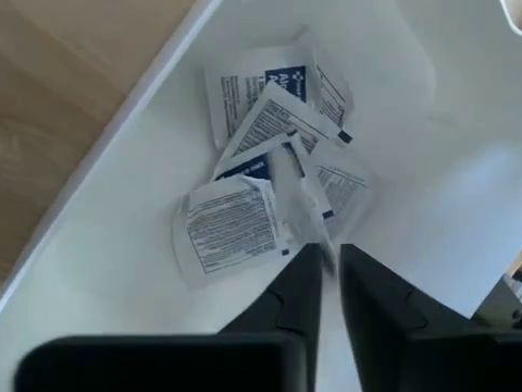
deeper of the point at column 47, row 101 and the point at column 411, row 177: The point at column 411, row 177
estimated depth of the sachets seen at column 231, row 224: 161mm
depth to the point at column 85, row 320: 162mm
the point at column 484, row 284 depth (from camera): 138mm
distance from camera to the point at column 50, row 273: 148mm
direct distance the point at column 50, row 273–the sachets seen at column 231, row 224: 73mm
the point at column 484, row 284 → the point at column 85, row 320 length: 173mm
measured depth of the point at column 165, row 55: 138mm
